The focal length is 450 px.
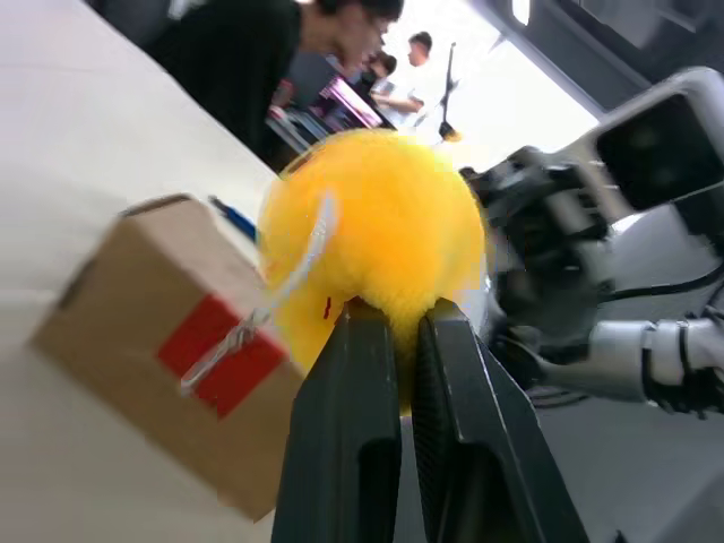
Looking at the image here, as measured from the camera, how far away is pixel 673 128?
18.1 cm

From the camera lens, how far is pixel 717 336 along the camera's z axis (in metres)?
0.315

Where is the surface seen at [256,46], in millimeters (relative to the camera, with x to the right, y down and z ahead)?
(-211, -447, 878)

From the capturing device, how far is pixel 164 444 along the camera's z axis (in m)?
0.191

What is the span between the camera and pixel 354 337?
0.237 ft

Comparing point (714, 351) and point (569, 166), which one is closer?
point (569, 166)

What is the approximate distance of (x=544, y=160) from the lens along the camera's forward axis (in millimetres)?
208

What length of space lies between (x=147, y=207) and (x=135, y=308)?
42mm

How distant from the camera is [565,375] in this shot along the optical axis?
0.384 m

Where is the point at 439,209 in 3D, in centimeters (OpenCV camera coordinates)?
(1.6, -1.3, 9.1)

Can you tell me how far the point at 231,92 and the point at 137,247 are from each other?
2.582 feet

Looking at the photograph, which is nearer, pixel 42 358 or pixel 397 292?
pixel 397 292

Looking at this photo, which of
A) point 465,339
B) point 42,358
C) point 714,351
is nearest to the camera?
point 465,339

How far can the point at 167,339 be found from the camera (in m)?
0.183

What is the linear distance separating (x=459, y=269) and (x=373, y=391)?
43mm

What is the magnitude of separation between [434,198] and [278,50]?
933 millimetres

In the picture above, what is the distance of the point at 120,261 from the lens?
170 millimetres
